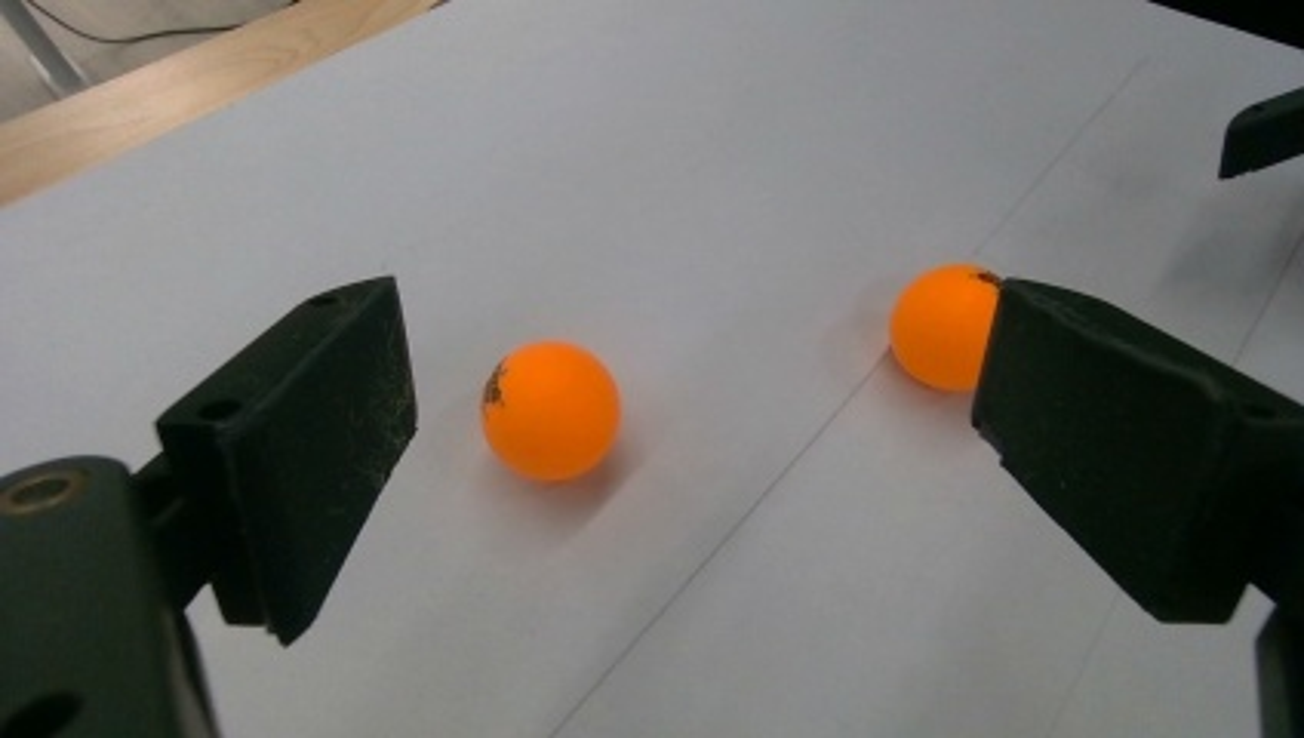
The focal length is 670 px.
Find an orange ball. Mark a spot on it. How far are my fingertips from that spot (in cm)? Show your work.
Where the fingertips would meet: at (680, 340), depth: about 10.8 cm
Orange ball: at (548, 407), depth: about 17.8 cm
Ahead = object depth - fingertip depth = 17.8 - 10.8 = 7.0 cm
Right of the fingertips: about -3.2 cm
Down from the fingertips: about 1.5 cm
Straight-line distance = sqrt(ahead^2 + right^2 + down^2) = sqrt(7.0^2 + (-3.2)^2 + 1.5^2) = 7.8 cm
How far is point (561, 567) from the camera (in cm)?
18.8
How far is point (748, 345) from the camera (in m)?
0.233
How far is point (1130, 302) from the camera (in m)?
0.250
